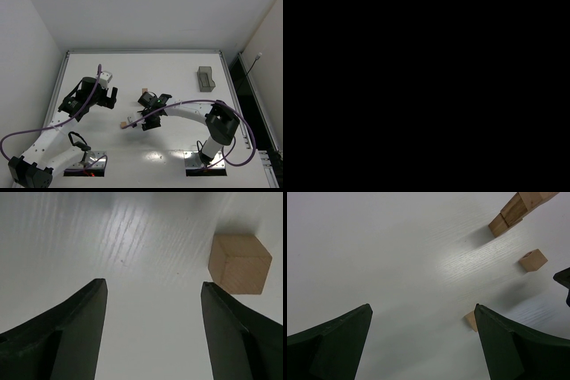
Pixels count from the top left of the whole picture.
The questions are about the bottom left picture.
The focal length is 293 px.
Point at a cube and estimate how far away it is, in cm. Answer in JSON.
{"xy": [239, 263], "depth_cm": 17.8}
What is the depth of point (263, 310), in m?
0.239
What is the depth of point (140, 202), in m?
0.183
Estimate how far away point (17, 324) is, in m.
0.224
